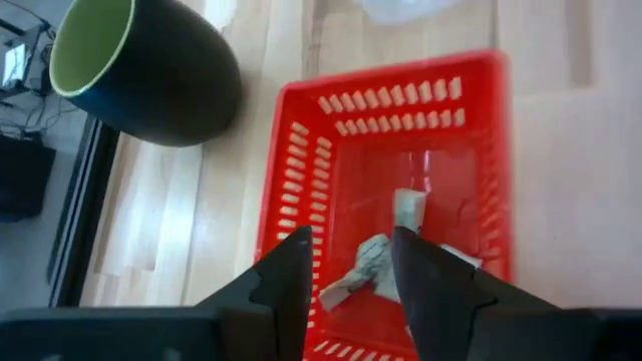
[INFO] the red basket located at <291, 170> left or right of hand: Left
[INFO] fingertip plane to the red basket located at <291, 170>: 3 in
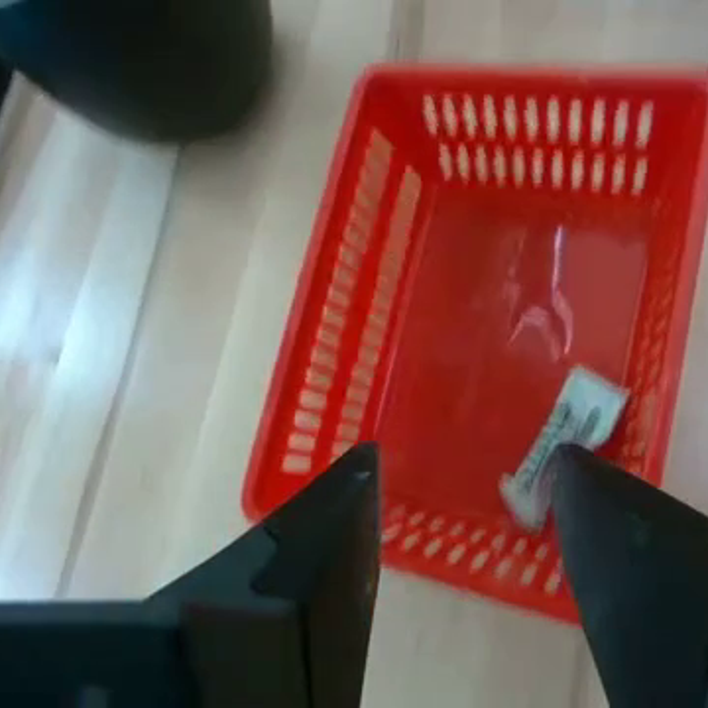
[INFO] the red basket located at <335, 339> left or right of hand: Left
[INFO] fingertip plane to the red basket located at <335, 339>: 4 in
